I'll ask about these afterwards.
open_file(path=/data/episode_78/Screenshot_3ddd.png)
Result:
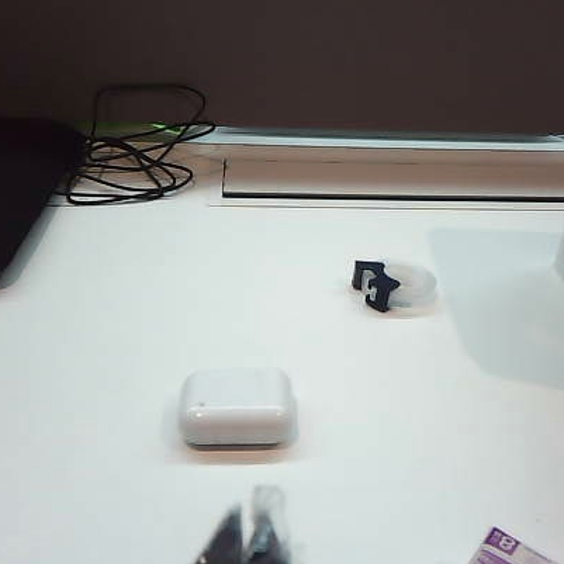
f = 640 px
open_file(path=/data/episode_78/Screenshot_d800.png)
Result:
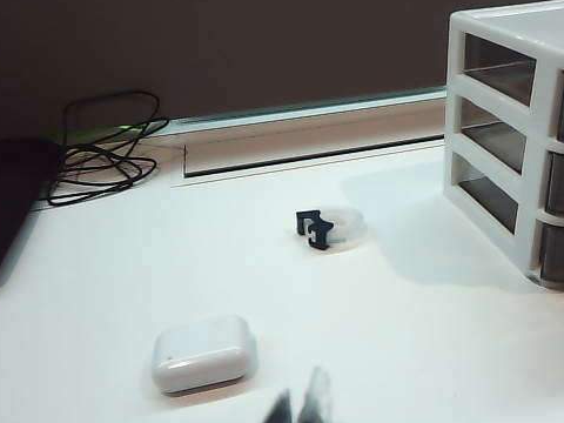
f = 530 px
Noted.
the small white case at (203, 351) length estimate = 5.9 centimeters
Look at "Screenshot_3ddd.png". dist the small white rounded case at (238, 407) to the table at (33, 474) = 9.4 centimeters
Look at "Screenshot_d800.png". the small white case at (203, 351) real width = 3.9 centimeters
